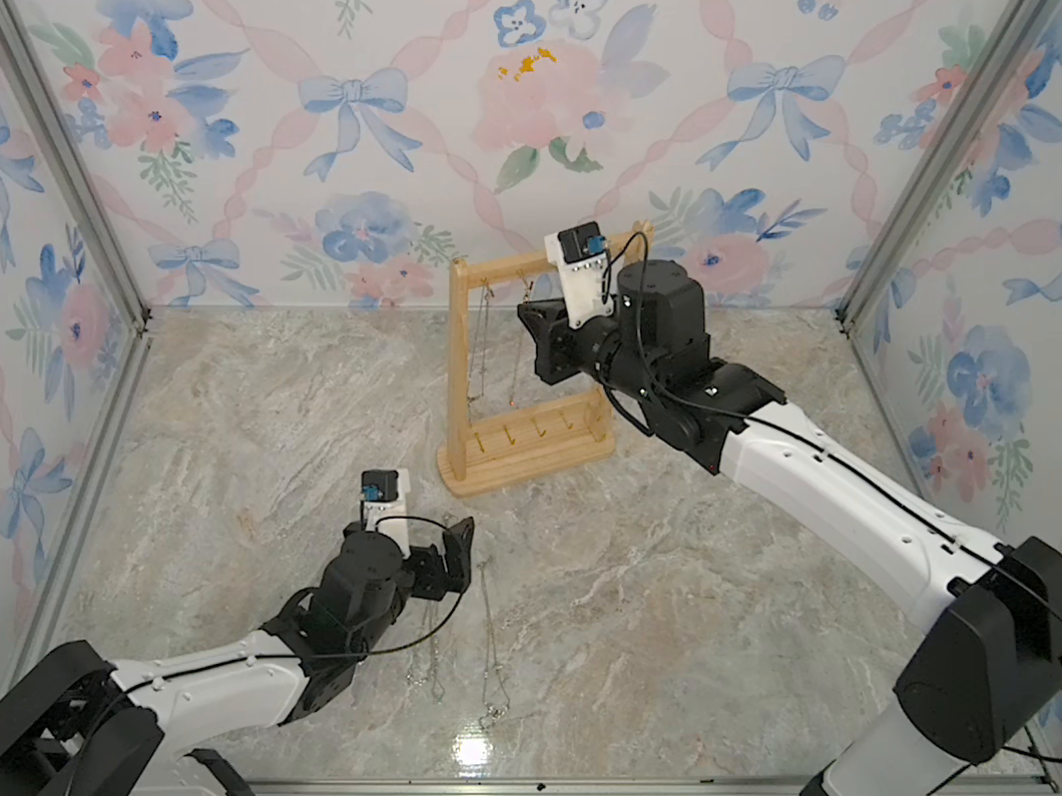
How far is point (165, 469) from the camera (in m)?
1.047
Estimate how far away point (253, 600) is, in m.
0.925
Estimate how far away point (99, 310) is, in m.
1.168
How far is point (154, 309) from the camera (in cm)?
126.4
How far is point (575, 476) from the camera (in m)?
1.038
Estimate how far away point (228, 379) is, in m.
1.151
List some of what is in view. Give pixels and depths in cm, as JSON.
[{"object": "silver necklace with bar pendant", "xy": [487, 288], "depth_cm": 77.9}]
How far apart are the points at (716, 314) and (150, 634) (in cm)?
96.6
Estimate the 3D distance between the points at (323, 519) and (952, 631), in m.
0.723
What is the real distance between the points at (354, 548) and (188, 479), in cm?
45.5
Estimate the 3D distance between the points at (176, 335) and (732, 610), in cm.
91.6
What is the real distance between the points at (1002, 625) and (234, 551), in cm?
80.5
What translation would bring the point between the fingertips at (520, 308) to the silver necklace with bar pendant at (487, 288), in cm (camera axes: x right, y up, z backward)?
-3.6, 1.9, 2.0
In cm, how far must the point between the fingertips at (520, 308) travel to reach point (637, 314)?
20.6
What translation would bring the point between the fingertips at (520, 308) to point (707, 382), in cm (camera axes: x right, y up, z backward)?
13.4, -8.1, 19.3
